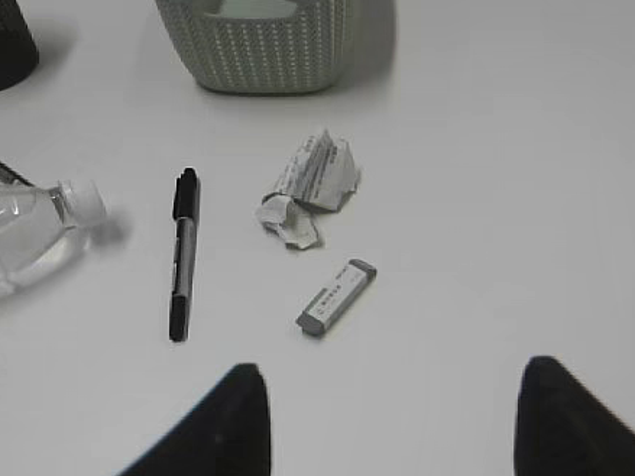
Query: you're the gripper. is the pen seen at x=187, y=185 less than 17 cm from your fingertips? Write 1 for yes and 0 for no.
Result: 0
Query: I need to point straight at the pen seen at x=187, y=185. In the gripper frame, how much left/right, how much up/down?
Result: 13.4 cm to the left, 7.4 cm down
